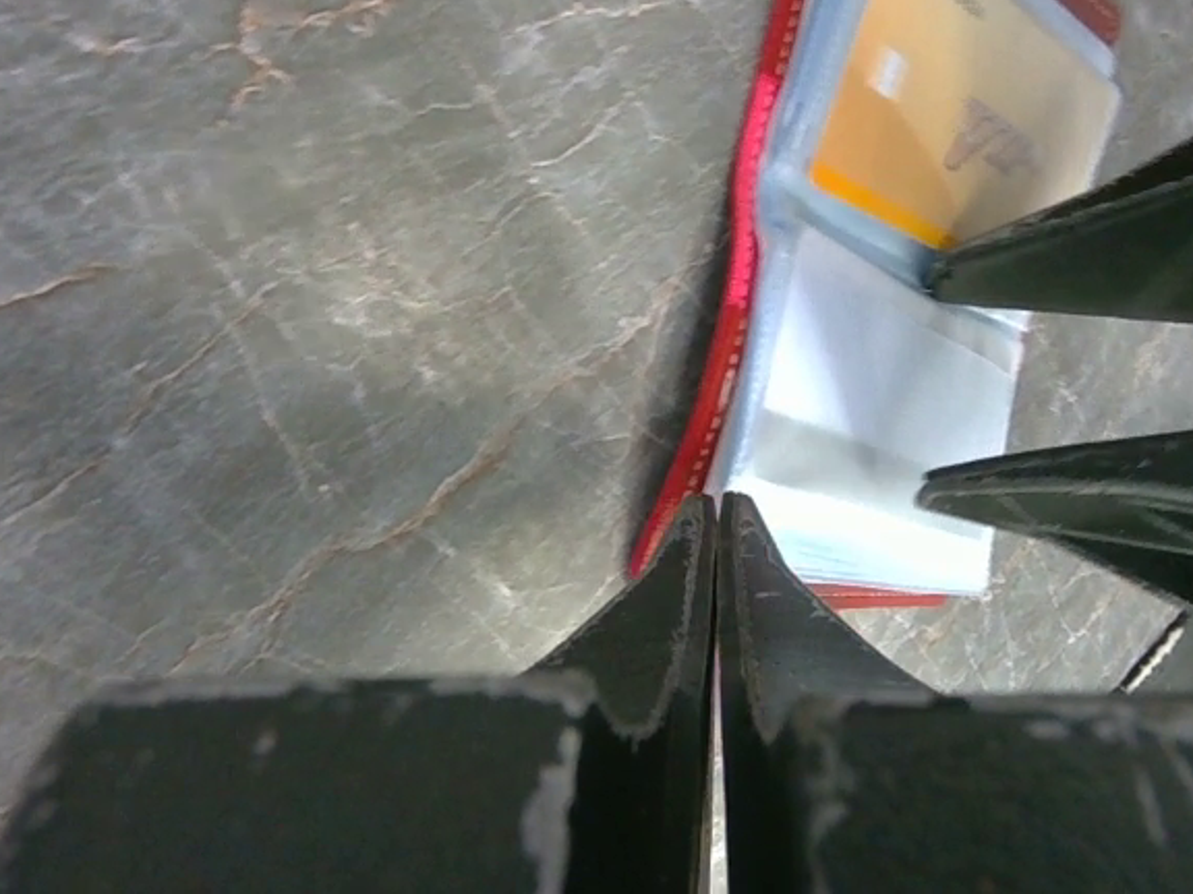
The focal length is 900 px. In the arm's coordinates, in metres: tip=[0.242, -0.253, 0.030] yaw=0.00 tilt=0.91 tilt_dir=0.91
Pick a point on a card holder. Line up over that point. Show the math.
Card holder: at (930, 112)
Going straight down, the gripper lands at: (638, 478)
Offset right in the picture ≈ 0.063 m
Offset up in the picture ≈ 0.068 m
Picture right, in the arm's axes = (cos(yaw), sin(yaw)) = (cos(0.00), sin(0.00)) = (1.000, 0.000)
Picture up, in the arm's axes = (-sin(yaw), cos(yaw)) = (0.000, 1.000)
Move = offset right × picture right + offset up × picture up = 0.063 × (1.000, 0.000) + 0.068 × (0.000, 1.000) = (0.063, 0.068) m
Goal = tip + move = (0.242, -0.253) + (0.063, 0.068) = (0.305, -0.185) m
Distance to move = √(0.063² + 0.068²) = 0.093 m
Lined up to begin with (within 0.02 m)? 0.093 ≥ 0.02, so no
